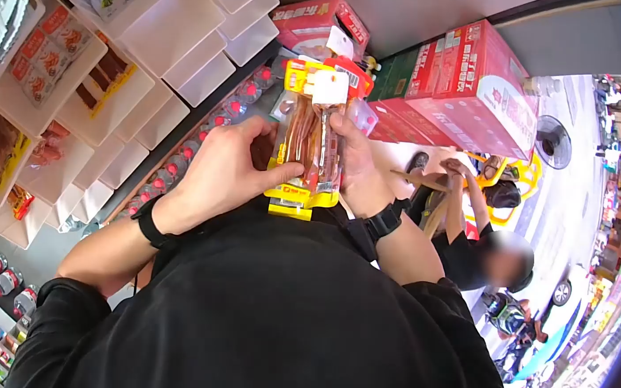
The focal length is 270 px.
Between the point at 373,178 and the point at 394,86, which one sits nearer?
the point at 373,178

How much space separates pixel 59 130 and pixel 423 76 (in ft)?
3.647

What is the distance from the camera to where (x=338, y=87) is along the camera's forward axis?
312 mm

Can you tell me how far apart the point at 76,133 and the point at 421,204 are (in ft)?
5.507

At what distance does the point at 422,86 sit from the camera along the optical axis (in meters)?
0.819

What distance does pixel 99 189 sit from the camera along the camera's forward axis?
816mm

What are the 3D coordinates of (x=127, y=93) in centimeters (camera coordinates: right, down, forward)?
(-43.1, -24.0, 51.0)

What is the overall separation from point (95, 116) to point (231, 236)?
51.3 centimetres

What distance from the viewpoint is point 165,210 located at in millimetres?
266

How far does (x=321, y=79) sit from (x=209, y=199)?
18.2 centimetres

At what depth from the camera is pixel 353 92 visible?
33.8cm

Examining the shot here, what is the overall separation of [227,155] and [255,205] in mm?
125

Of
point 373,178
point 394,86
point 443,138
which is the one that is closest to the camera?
point 373,178

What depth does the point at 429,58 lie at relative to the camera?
0.805 m

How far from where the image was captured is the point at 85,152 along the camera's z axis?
47.0 centimetres

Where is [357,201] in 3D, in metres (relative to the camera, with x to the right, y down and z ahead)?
(0.071, 0.011, 0.404)

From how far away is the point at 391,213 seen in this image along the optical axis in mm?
393

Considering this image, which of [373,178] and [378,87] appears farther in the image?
[378,87]

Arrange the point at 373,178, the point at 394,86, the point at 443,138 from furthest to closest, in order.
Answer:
1. the point at 443,138
2. the point at 394,86
3. the point at 373,178

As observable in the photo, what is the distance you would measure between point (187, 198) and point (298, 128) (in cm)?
15.3

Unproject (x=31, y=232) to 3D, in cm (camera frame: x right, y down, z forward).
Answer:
(-76.1, 14.1, 45.1)

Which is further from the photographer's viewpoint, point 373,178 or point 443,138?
point 443,138

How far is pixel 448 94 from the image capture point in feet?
2.176
